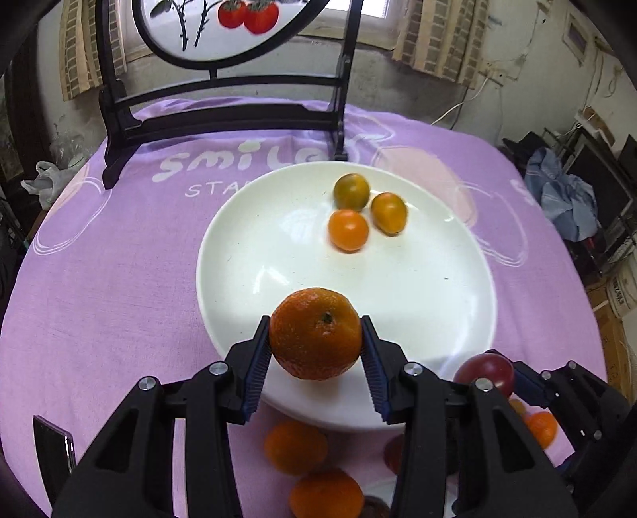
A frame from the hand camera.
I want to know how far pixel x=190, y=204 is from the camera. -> Roughly 9.3 in.
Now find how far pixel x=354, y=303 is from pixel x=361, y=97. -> Roughly 36.8 in.
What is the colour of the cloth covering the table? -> The cloth covering the table is light purple.
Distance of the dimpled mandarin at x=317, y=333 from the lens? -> Roughly 3.9 in.
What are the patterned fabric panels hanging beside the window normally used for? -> Covering the window and blocking light
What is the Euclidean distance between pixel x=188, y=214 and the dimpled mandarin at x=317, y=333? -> Roughly 8.0 in.
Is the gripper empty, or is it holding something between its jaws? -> The gripper is holding an orange citrus fruit between its jaws.
